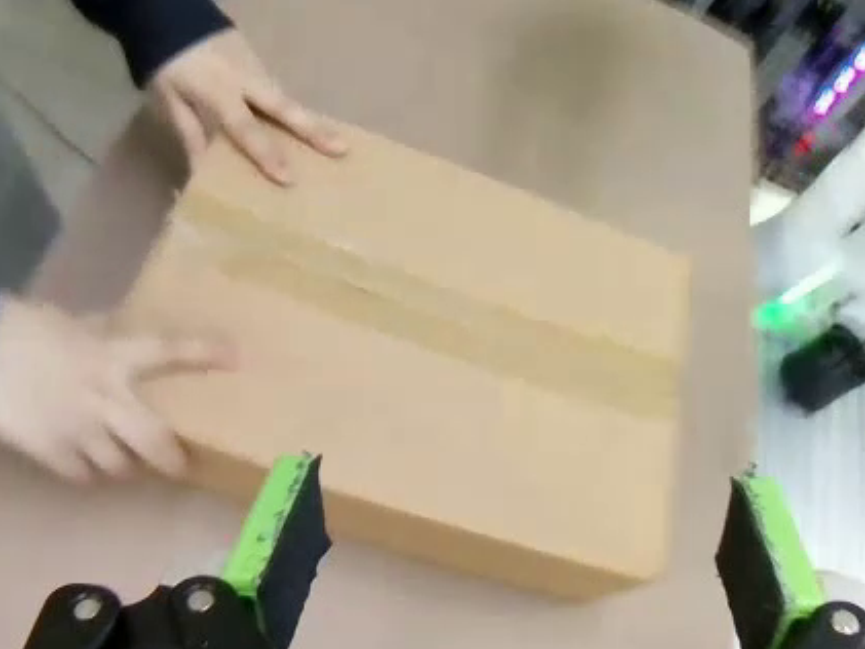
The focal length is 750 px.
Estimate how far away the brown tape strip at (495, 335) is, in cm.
49.0
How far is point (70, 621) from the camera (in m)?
0.09
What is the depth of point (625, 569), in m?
0.42
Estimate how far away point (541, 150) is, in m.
0.70
